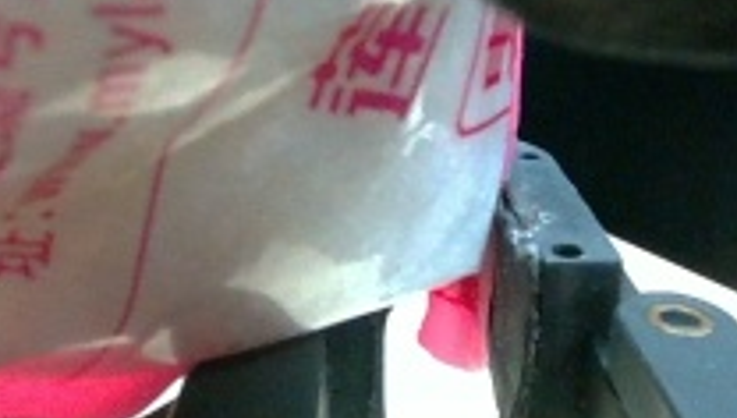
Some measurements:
In this picture, how far from the camera is the point at [90, 19], in metres? -> about 0.044 m
Distance between the point at [306, 348] and the point at [90, 19] please
Use metres. -> about 0.036 m
From the camera's point of view, is the point at [356, 100] or the point at [533, 214] farther away? -> the point at [533, 214]
Work out how far the point at [214, 175] is from the point at [359, 175]. Use metres. -> about 0.013 m
Find the distance between the point at [356, 100] and the point at [706, 327]. Use metres. -> about 0.040 m
Can you tell how far the point at [706, 327] is from the camera, in metres? -> about 0.073 m
